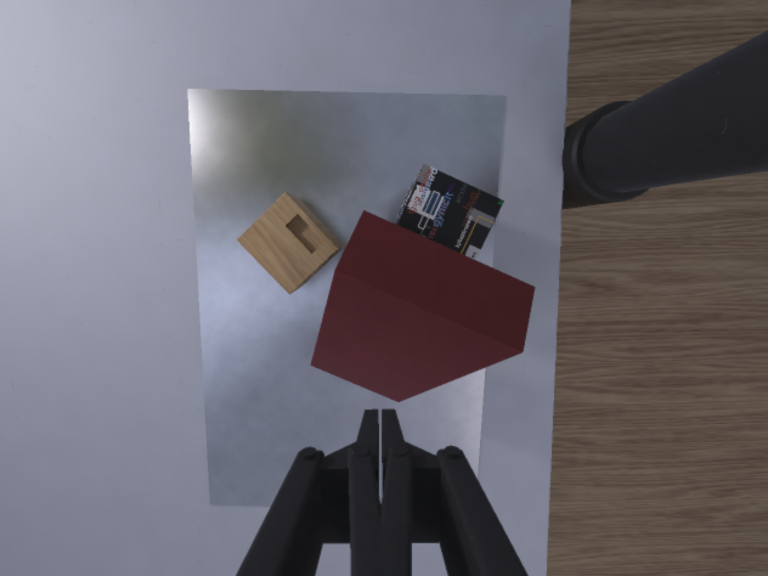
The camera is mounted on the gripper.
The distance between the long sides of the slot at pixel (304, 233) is 1.5 centimetres.
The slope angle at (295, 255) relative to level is 0°.
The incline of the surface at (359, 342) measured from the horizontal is 56°.
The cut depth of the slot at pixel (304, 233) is 0.9 centimetres.
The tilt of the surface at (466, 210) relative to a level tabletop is 0°.
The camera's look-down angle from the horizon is 82°.
